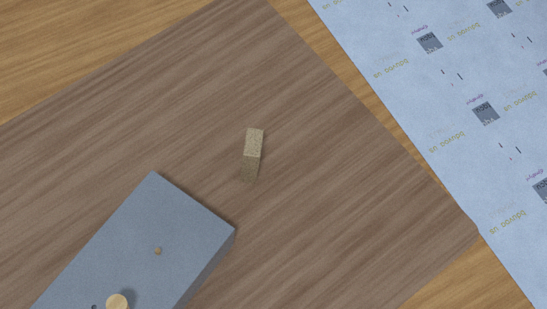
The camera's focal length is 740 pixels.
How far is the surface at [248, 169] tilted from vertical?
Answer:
0 degrees
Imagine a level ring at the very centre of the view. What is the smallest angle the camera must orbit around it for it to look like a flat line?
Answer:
64 degrees
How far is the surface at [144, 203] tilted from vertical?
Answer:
90 degrees
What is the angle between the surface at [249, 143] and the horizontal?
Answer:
1 degree
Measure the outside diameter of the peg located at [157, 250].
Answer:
0.2 inches
